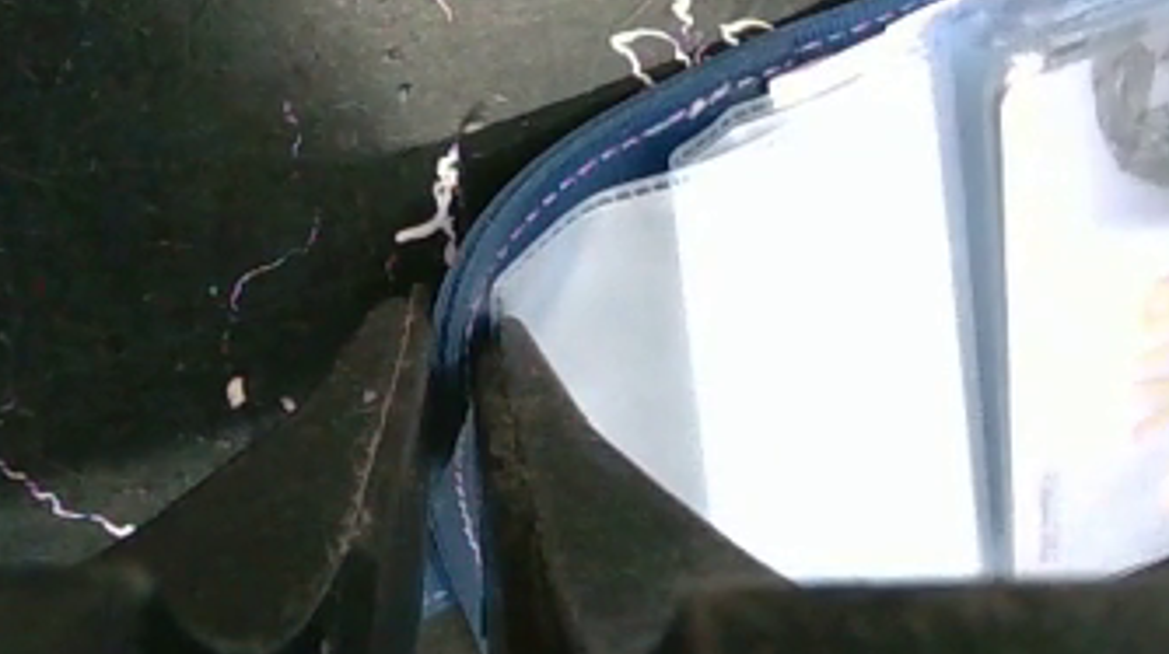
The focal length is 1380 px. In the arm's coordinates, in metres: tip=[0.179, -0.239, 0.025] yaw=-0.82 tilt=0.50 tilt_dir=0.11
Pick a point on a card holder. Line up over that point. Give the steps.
Card holder: at (908, 281)
Spot straight below the gripper: (426, 294)
Gap right in the image ≈ 0.059 m
Gap up in the image ≈ -0.004 m
Image right, in the arm's axes = (cos(yaw), sin(yaw)) = (cos(-0.82), sin(-0.82)) = (0.682, -0.731)
Image up, in the arm's axes = (-sin(yaw), cos(yaw)) = (0.731, 0.682)
Move = gap right × image right + gap up × image up = 0.059 × (0.682, -0.731) + (-0.004) × (0.731, 0.682) = (0.037, -0.046) m
Goal = tip + move = (0.179, -0.239) + (0.037, -0.046) = (0.216, -0.285) m
Length of the move = √(0.037² + (-0.046)²) = 0.059 m
Lined up to begin with (within 0.02 m)? 0.059 ≥ 0.02, so no
